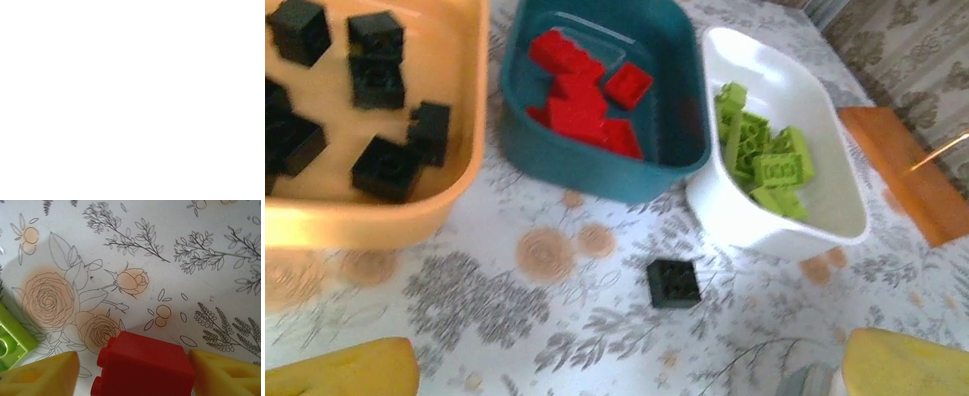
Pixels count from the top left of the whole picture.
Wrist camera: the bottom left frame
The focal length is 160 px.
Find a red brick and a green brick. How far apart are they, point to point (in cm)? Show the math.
Red brick: at (142, 361), depth ≈ 6.8 cm
Green brick: at (10, 339), depth ≈ 9.9 cm
Difference across the image ≈ 8.1 cm
Depth difference = 9.9 − 6.8 = 3.1 cm
Straight-line distance = √(difference across the image² + depth difference²) = √(8.1² + 3.1²) = 8.7 cm
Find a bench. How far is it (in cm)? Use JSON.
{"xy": [171, 253], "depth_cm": 9.2}
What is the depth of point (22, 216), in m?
0.102
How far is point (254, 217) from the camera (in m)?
0.085
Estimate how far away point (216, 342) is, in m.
0.093
